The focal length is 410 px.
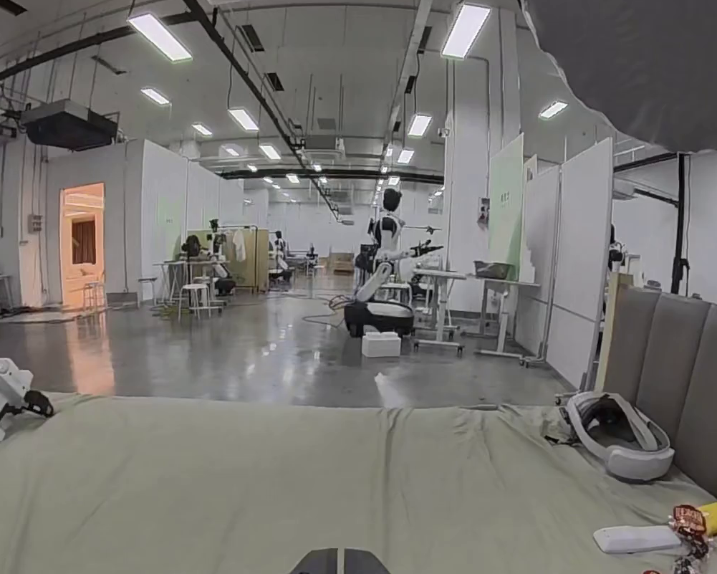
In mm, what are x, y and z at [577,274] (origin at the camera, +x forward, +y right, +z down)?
(2777, 1610, -160)

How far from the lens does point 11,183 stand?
5.474 meters

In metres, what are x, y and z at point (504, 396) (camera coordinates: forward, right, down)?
(2.577, 0.997, 0.703)

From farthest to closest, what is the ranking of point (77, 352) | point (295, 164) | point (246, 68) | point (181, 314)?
point (295, 164) → point (246, 68) → point (181, 314) → point (77, 352)

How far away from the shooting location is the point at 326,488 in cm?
58.1

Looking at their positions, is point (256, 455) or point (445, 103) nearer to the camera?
point (256, 455)

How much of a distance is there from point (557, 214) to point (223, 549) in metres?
3.519

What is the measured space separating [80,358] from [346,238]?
4827mm

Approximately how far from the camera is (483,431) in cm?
82.6

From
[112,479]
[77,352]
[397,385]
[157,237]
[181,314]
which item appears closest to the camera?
[112,479]

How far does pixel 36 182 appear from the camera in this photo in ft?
19.410

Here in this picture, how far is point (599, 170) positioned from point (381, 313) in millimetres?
2393

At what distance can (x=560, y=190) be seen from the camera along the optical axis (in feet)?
10.503

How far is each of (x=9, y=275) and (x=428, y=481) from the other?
787.7cm

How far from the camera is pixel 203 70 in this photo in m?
6.321

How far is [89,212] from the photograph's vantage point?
21.190ft

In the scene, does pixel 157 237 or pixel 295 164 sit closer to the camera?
pixel 157 237

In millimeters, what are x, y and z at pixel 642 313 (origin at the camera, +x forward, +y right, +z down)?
(831, 678, 25)

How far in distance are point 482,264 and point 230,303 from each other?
4142 mm

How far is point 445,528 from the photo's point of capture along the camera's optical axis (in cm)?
48.4

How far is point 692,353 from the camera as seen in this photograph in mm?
647

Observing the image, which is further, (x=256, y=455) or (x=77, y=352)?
(x=77, y=352)

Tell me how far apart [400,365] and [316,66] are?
5.988 metres
